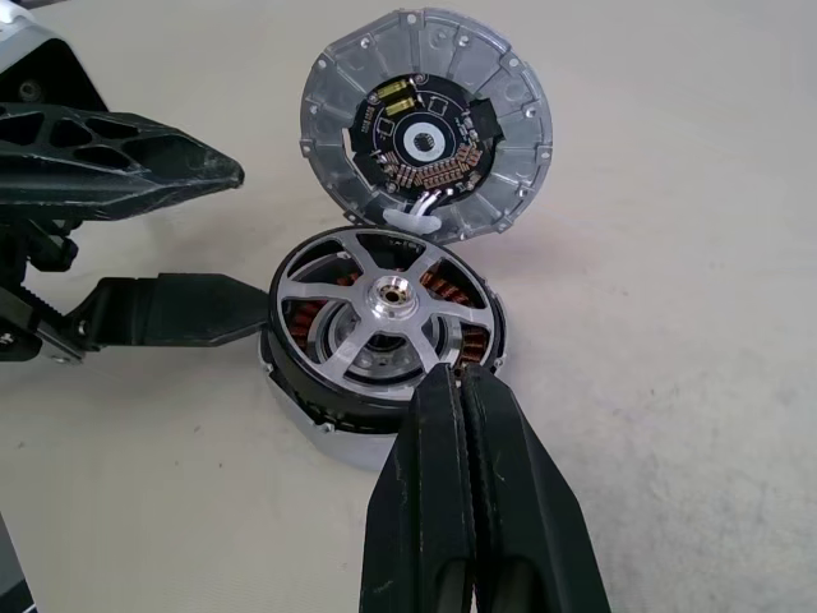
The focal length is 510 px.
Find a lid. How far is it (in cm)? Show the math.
Position in the image: (427, 134)
Edges: (304, 94), (550, 152)
Size in pixels = √((550 − 304)² + (152 − 94)²) = 253 px
Physical size ≈ 7.8 cm
Distance from the camera = focal length × physical size ÷ size in pixels = 510 × 7.8 ÷ 253 = 15.7 cm
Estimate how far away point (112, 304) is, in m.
0.165
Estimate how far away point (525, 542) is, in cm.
6.1
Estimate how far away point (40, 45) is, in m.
0.138
